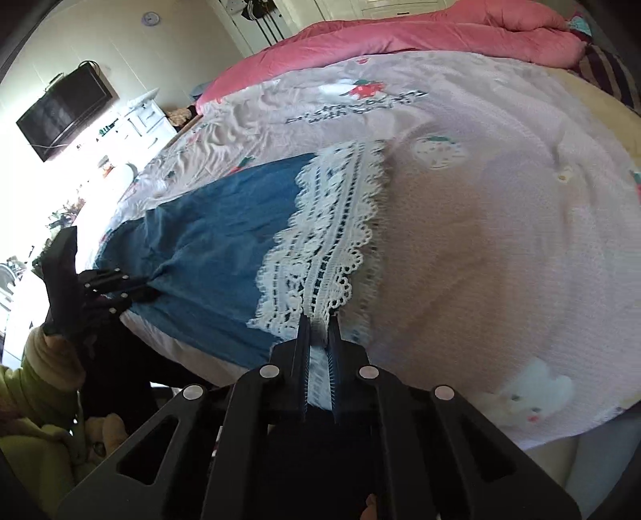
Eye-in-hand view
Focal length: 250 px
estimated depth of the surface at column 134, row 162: 49.3 in
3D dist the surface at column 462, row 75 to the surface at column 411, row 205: 14.0 in
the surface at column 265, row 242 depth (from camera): 8.1 in
